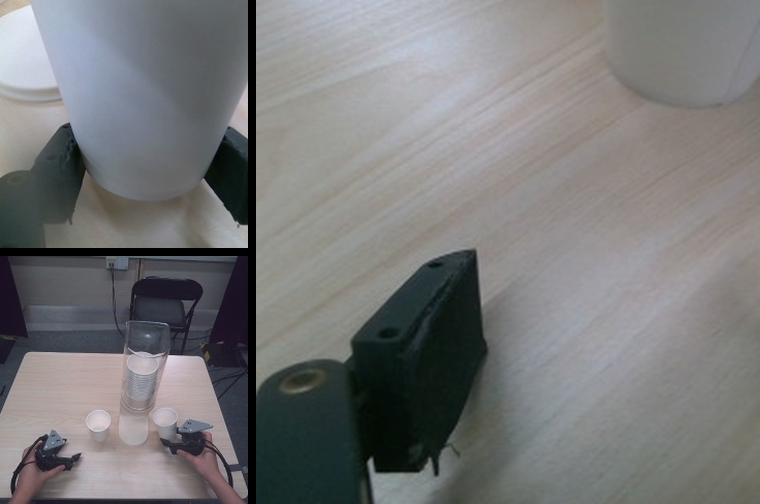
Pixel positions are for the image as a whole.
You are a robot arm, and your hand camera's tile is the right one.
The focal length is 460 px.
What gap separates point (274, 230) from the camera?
135 mm

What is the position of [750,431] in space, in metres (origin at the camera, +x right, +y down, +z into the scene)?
(0.050, 0.038, 0.088)

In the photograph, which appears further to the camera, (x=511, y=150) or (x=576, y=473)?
(x=511, y=150)

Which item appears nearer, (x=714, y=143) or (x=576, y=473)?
(x=576, y=473)

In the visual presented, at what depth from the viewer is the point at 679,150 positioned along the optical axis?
12.9 cm

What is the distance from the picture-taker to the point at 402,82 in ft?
0.53

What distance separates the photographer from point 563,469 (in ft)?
0.30

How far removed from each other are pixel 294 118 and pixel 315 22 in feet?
0.18

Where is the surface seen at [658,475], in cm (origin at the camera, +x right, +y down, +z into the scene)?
(3.0, 4.5, 8.7)

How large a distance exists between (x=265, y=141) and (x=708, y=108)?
5.50 inches

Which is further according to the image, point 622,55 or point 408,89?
point 408,89

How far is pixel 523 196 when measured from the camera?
129mm

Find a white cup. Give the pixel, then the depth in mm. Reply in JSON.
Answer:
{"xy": [696, 47], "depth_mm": 117}

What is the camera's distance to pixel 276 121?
0.525 ft

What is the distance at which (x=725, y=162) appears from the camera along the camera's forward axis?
0.12 meters

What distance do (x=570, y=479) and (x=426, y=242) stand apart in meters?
0.07

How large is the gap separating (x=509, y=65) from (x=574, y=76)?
2.4cm

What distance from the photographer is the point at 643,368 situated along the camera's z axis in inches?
3.87
